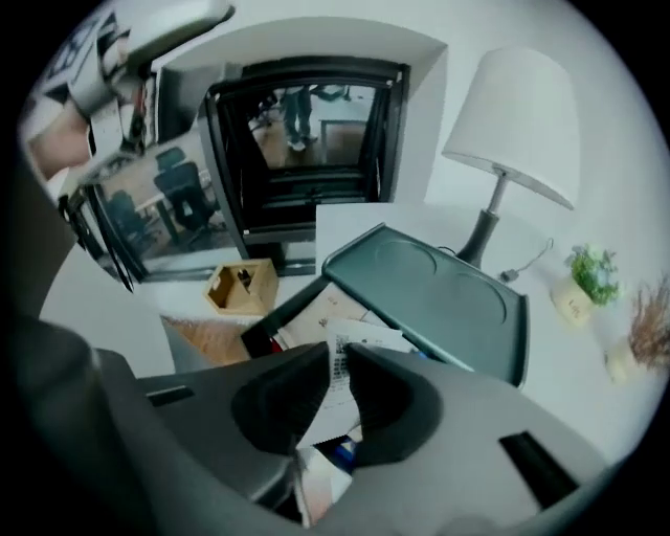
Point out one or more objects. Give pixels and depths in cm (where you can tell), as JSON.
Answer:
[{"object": "white packet", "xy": [366, 337]}, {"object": "dark green box", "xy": [429, 293], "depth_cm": 15.6}]

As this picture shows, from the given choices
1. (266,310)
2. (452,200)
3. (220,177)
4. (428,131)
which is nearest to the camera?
(428,131)

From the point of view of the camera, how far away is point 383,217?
443 mm

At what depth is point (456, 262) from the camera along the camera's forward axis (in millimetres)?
185

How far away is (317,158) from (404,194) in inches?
33.56

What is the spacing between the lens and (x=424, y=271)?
180 mm

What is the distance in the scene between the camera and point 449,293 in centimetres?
15.3

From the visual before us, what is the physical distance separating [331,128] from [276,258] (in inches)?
42.31

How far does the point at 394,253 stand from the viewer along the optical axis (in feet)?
0.675

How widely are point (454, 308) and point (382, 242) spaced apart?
12.9 centimetres

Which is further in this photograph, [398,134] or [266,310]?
[266,310]

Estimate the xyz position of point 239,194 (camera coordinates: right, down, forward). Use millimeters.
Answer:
(-570, -409, 779)

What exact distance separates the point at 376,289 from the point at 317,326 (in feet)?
0.260

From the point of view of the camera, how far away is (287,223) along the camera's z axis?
2.967 ft

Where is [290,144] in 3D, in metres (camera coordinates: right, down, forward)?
(-0.371, -0.942, 1.034)

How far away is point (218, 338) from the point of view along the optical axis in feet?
2.601

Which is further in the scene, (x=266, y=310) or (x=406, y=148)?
(x=266, y=310)

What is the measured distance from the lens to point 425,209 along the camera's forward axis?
499 mm
